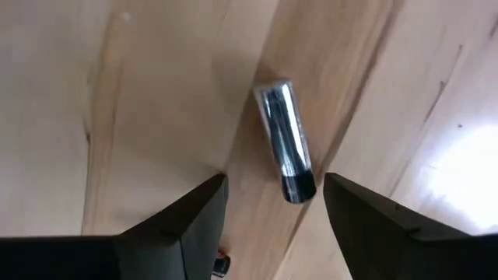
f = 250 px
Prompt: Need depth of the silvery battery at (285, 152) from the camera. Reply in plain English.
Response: 9.1 centimeters, roughly.

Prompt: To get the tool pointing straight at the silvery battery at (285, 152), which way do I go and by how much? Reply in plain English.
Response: I'd say 0.1 centimeters to the right and 2.0 centimeters up.

